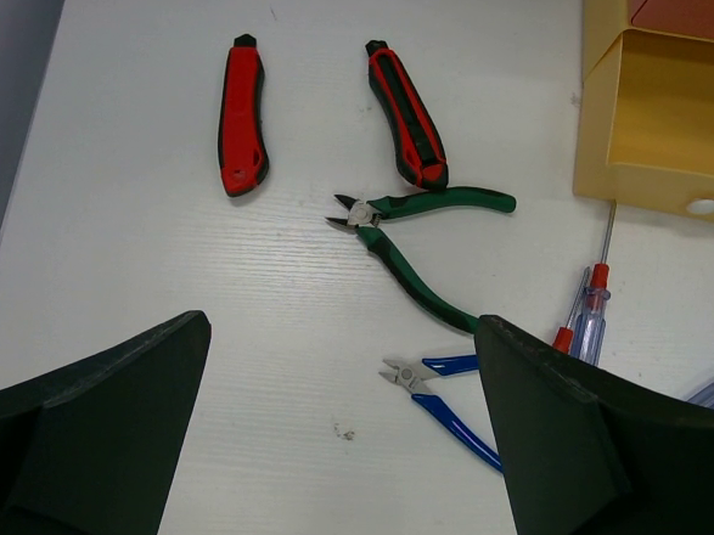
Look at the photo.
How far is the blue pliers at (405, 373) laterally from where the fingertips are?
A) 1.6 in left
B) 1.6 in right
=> B) 1.6 in right
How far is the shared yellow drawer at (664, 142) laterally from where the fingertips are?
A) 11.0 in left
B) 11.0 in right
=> B) 11.0 in right
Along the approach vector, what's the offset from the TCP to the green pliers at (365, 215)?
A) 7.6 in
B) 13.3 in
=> A) 7.6 in
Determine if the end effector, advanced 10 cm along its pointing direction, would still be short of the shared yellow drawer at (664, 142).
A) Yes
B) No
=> A) Yes
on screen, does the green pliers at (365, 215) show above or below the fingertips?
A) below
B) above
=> B) above
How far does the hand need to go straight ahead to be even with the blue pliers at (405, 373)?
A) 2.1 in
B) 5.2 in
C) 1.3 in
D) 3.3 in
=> D) 3.3 in
